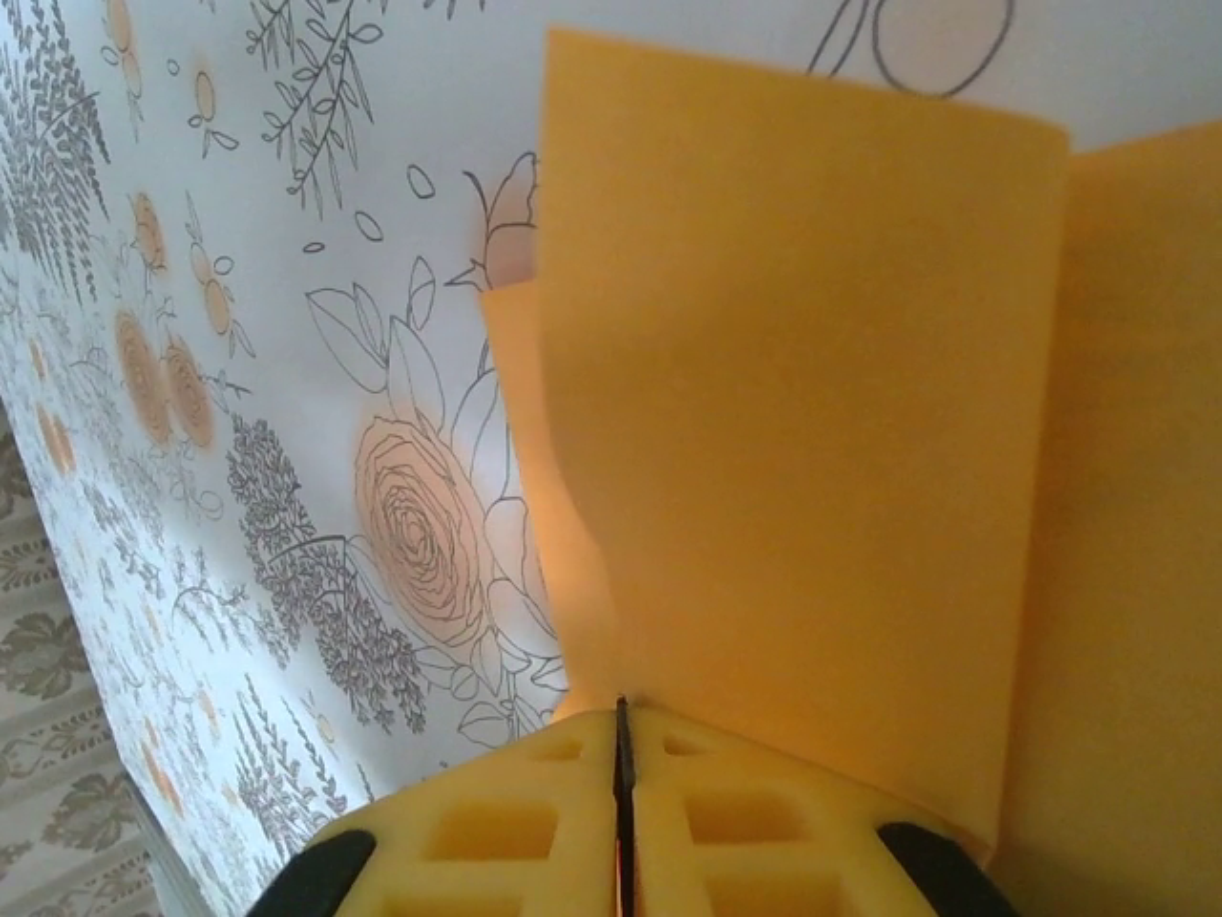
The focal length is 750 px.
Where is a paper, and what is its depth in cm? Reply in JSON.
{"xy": [795, 272], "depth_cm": 6.0}
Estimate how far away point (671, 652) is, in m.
0.08
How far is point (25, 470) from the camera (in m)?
0.48
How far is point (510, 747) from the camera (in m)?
0.08
